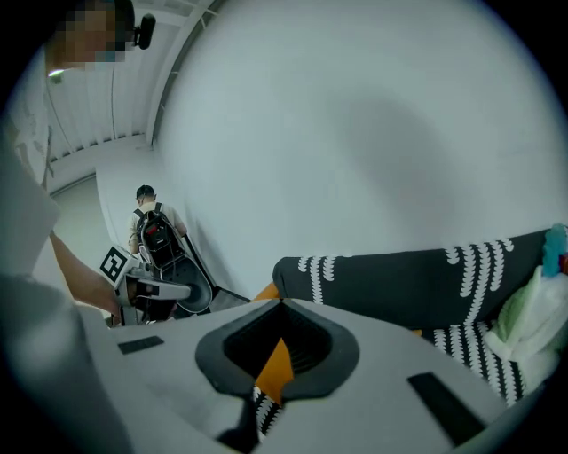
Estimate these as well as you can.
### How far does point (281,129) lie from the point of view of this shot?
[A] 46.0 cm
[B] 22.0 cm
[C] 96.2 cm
[A]

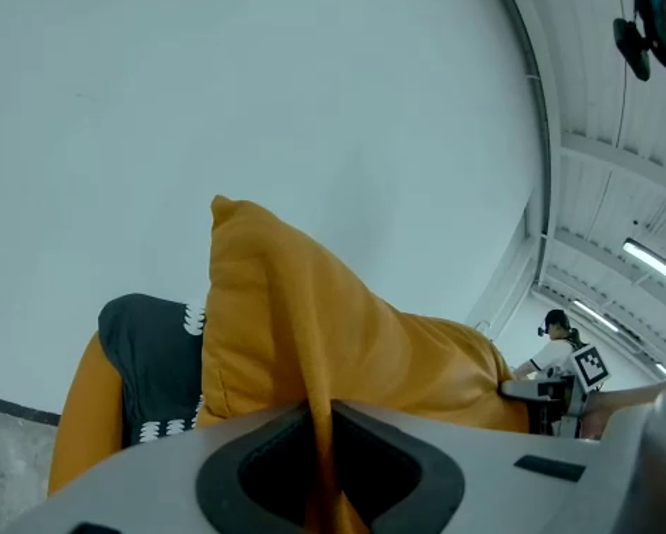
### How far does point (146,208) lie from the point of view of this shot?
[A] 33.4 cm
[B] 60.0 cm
[A]

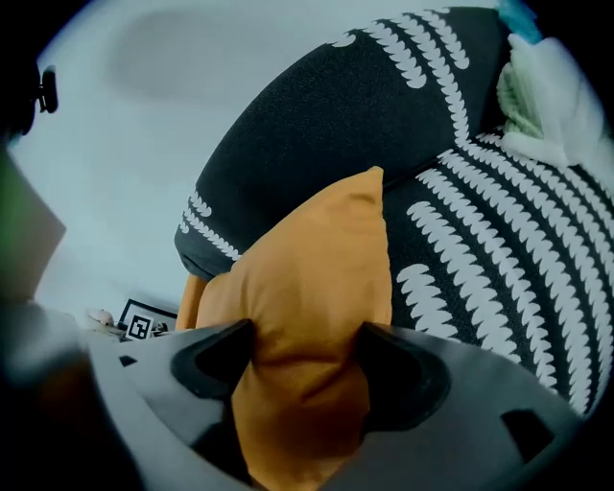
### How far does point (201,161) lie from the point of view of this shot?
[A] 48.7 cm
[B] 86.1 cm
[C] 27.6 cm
[C]

